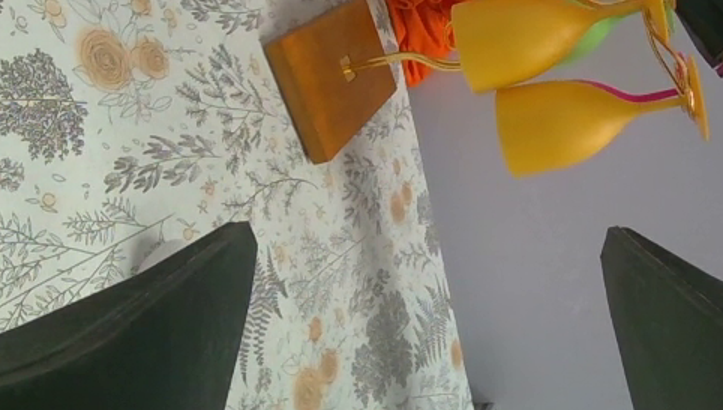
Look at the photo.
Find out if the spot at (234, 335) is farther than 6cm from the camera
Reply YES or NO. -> YES
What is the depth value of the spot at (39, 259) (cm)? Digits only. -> 36.8
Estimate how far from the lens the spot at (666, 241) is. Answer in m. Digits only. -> 0.835
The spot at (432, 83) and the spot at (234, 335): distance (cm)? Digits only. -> 82.5
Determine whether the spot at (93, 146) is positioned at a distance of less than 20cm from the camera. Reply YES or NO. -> NO
